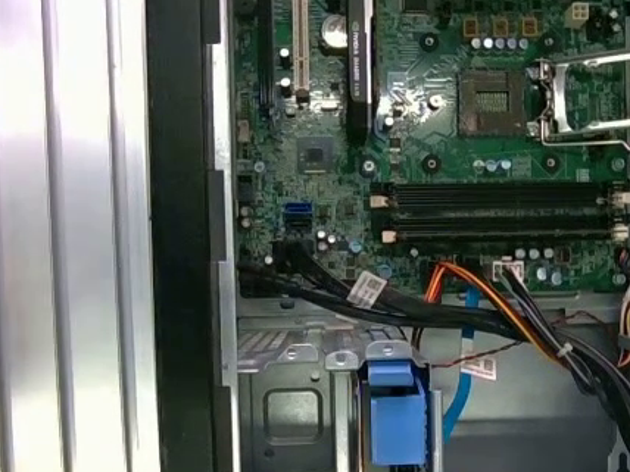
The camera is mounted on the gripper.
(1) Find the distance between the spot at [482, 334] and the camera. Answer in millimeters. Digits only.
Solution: 316
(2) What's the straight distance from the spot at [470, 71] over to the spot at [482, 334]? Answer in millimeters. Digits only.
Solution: 163
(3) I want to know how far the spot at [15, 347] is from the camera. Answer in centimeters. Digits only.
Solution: 38.1
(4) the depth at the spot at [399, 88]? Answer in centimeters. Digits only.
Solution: 36.5
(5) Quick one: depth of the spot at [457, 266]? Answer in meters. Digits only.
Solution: 0.324
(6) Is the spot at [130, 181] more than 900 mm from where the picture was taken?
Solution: No
